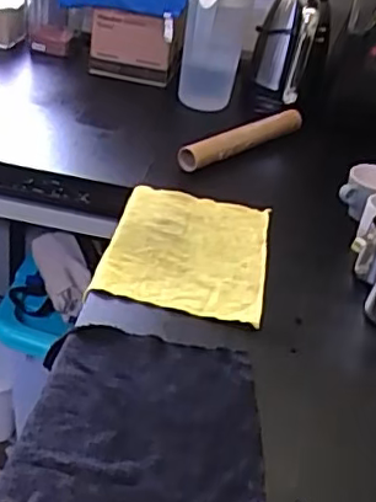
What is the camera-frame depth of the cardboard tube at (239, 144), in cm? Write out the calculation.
Edge pixels: (178, 162), (302, 117)
True span across the view ≈ 23.8 cm
Apparent span = sqrt((302 - 178)^2 + (162 - 117)^2) = 132 px
Focal length ≈ 700 px
Depth = focal length * true span / apparent span = 700 * 23.8 / 132 = 126.2 cm
